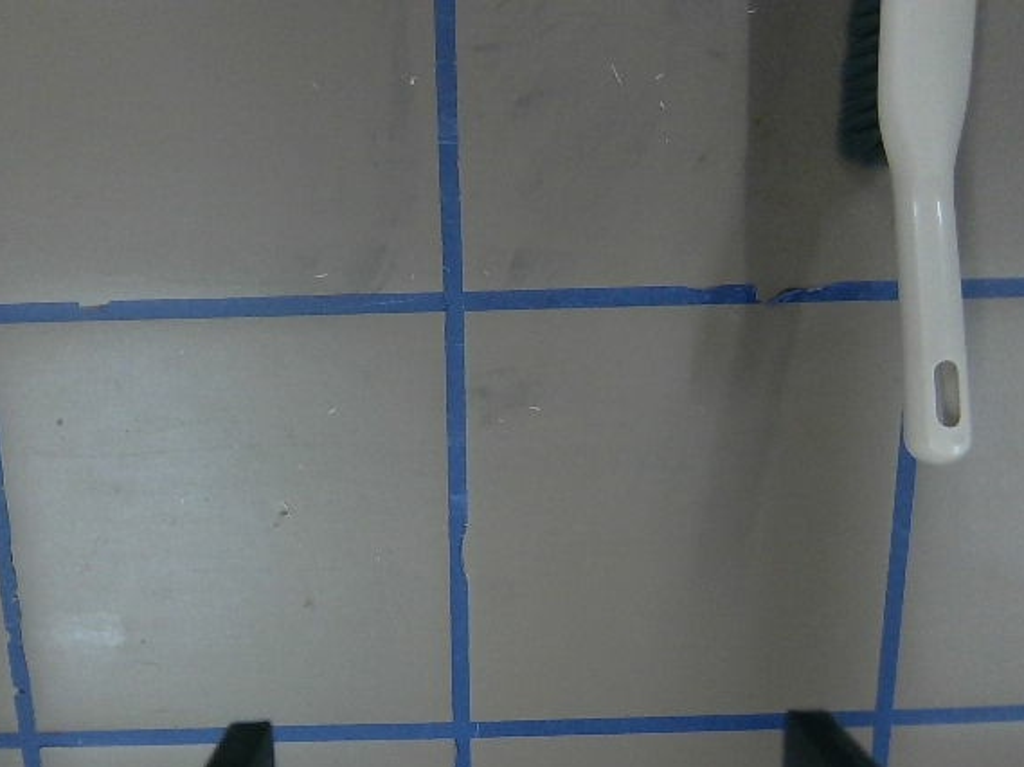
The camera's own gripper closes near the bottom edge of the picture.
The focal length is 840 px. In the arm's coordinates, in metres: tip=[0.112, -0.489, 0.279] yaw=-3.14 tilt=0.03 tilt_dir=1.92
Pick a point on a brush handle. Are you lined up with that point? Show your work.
Brush handle: at (927, 35)
Where the gripper would land: (482, 473)
Offset right in the picture ≈ 0.189 m
Offset up in the picture ≈ 0.195 m
Picture right, in the arm's axes = (cos(yaw), sin(yaw)) = (cos(-3.14), sin(-3.14)) = (-1.000, -0.002)
Picture up, in the arm's axes = (-sin(yaw), cos(yaw)) = (0.002, -1.000)
Move = offset right × picture right + offset up × picture up = 0.189 × (-1.000, -0.002) + 0.195 × (0.002, -1.000) = (-0.189, -0.195) m
Target = tip + move = (0.112, -0.489) + (-0.189, -0.195) = (-0.077, -0.684) m
Distance to move = √((-0.189)² + (-0.195)²) = 0.272 m
Lined up (within 0.02 m)? 0.272 ≥ 0.02, so no
